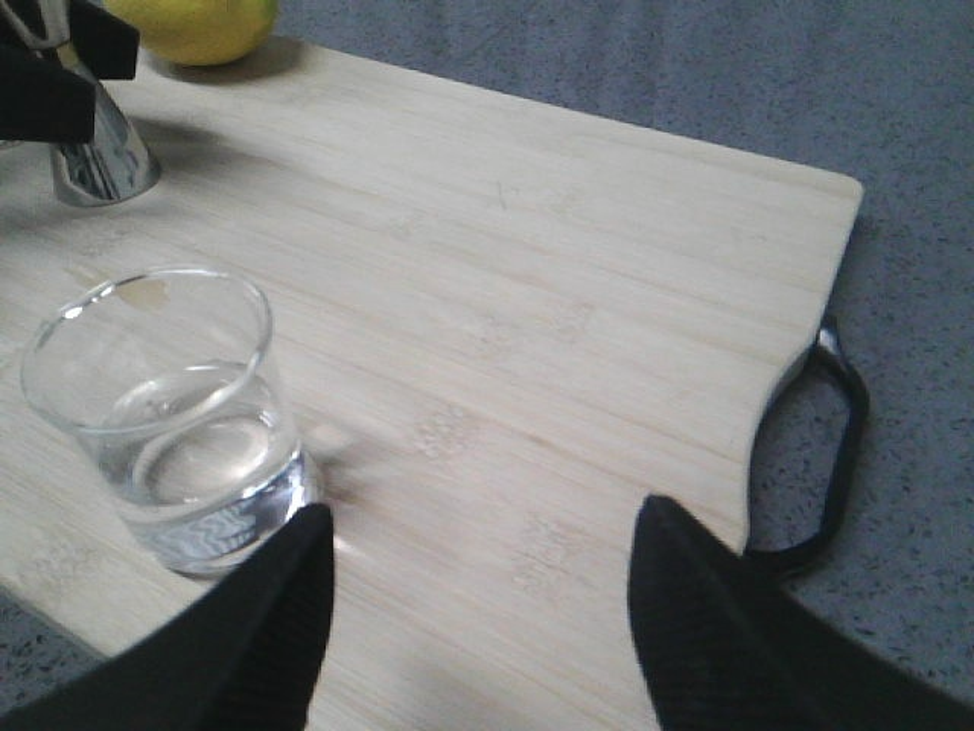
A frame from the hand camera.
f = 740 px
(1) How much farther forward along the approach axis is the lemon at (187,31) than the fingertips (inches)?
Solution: 10.7 in
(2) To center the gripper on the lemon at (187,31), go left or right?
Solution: Left
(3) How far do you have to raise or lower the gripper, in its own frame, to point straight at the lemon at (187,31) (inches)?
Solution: Up by 3.4 in
